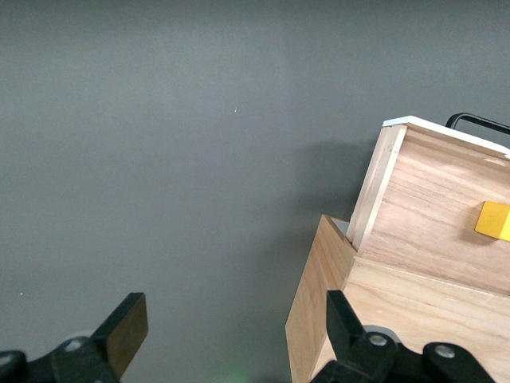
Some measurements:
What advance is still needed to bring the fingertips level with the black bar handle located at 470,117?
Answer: ~272 millimeters
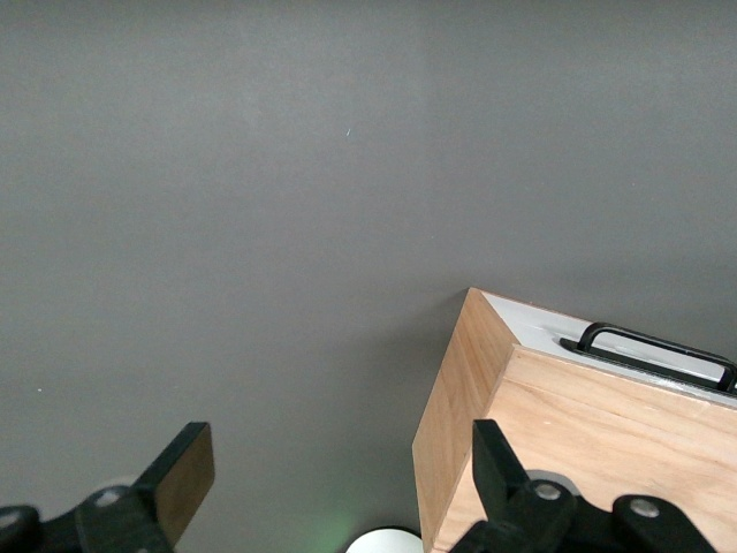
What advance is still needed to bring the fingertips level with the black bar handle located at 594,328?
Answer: ~279 millimeters
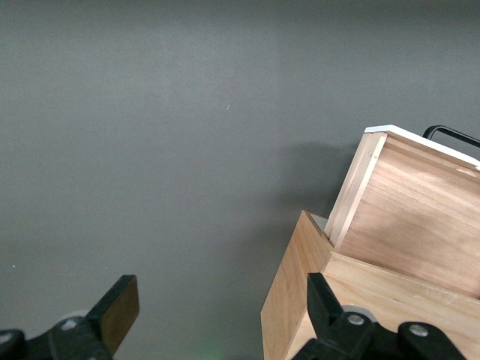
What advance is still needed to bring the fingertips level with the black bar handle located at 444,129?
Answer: ~274 millimeters
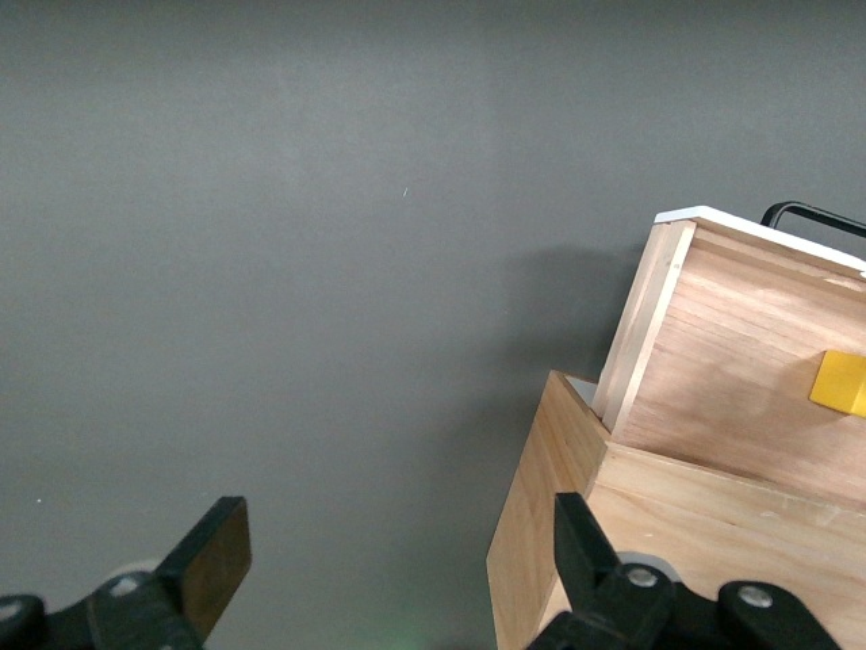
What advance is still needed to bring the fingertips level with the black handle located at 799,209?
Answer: ~271 millimeters
